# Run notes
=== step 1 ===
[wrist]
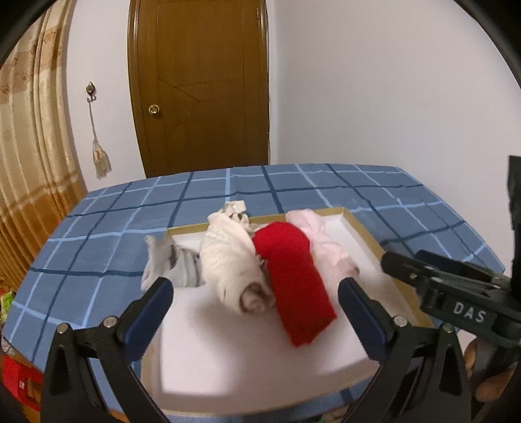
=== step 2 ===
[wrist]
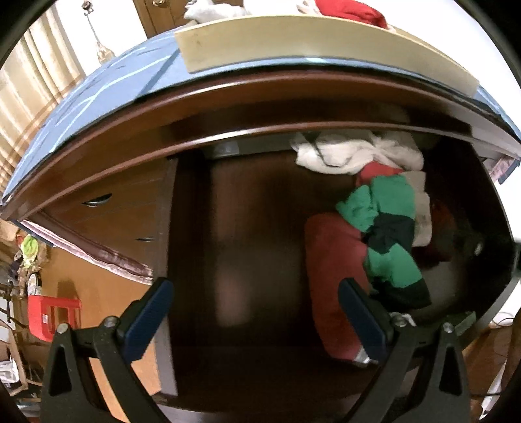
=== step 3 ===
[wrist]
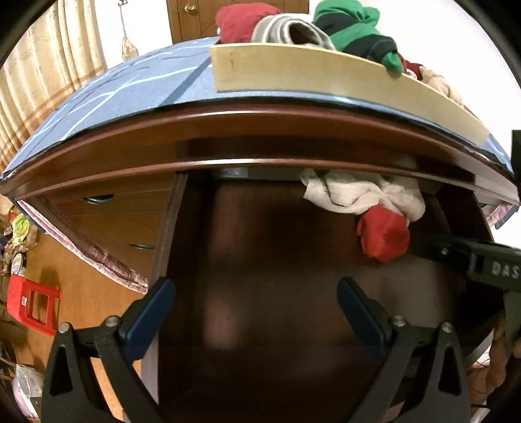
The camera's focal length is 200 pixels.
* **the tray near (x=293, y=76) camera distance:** 9 cm
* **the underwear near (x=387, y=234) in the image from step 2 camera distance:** 14 cm
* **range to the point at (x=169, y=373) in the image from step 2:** 9 cm
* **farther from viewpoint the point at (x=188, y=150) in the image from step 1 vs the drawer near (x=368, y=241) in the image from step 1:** The point at (x=188, y=150) in the image from step 1
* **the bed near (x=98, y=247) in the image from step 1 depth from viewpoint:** 29 cm
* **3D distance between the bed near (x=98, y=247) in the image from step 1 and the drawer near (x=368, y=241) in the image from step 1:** 47 cm
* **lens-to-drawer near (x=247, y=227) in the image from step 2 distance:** 21 cm
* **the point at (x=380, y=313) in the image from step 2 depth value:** 7 cm
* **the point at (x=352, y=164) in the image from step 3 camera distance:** 14 cm
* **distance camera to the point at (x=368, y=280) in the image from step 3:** 19 cm
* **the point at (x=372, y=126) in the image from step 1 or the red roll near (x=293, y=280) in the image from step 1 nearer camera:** The red roll near (x=293, y=280) in the image from step 1
